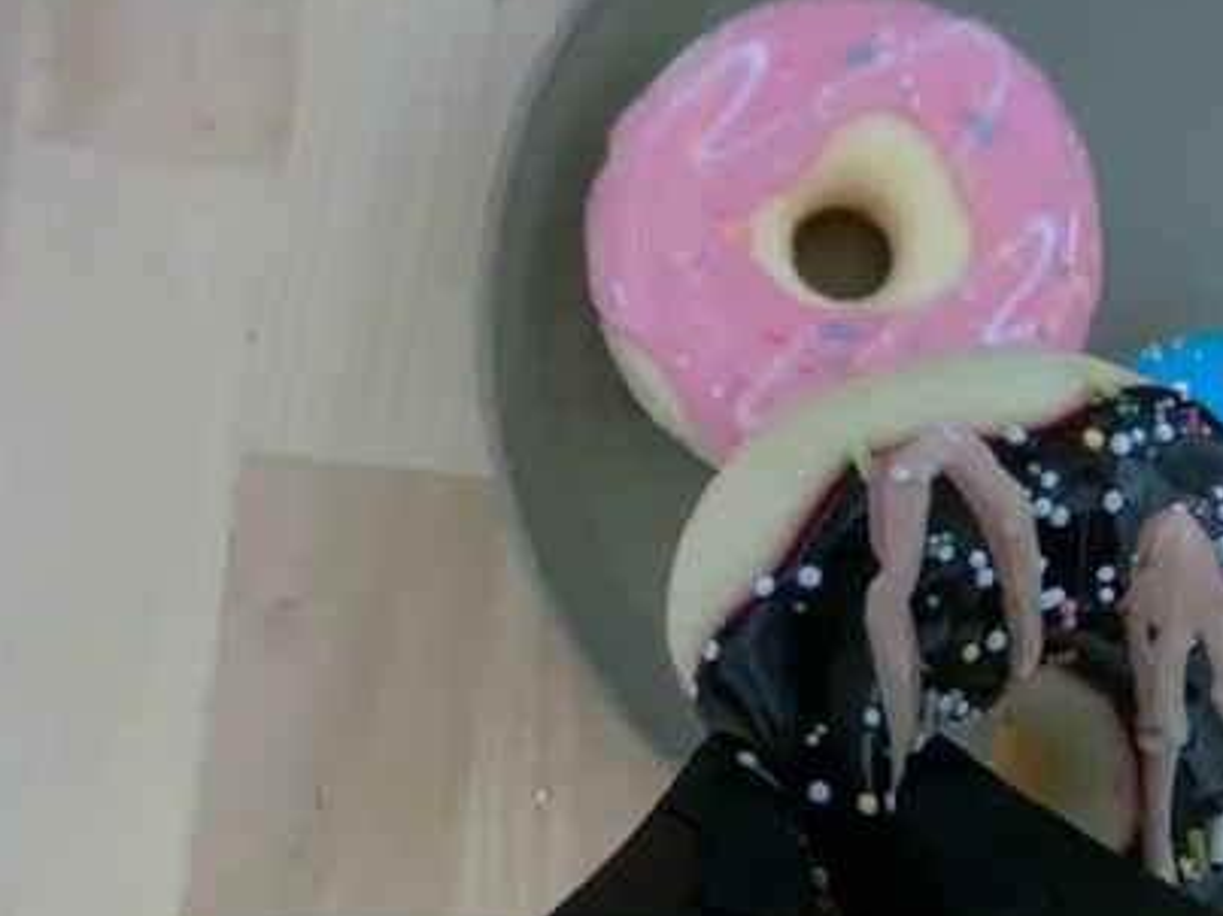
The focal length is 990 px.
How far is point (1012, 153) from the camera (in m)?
0.144
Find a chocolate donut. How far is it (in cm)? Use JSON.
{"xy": [1021, 517], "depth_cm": 8.8}
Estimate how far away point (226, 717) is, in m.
0.162
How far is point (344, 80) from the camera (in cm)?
16.6
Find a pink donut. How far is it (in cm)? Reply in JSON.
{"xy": [860, 104], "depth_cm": 14.6}
